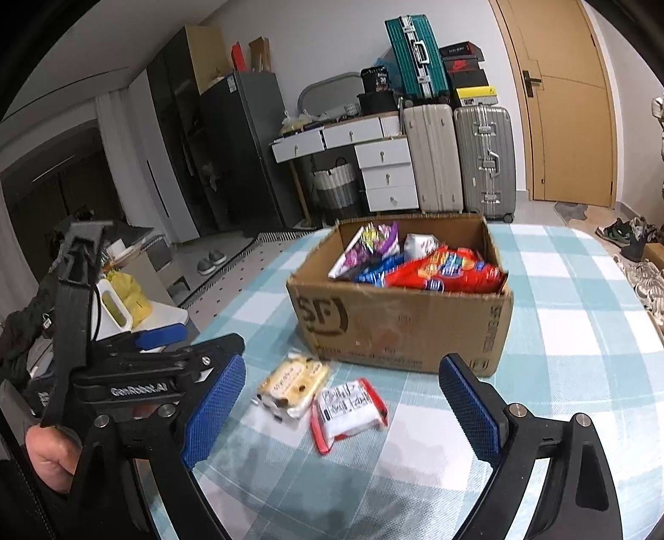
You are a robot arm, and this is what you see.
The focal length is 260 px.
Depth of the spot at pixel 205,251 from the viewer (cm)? I'd estimate 265.4 cm.
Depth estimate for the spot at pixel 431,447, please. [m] Its depth is about 0.170 m.
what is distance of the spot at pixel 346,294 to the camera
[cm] About 22.1 cm.
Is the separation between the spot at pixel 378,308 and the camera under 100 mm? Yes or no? No.
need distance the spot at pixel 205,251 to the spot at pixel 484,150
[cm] Just about 278.6 cm.
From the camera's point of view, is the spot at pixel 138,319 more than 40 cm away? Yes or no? Yes.
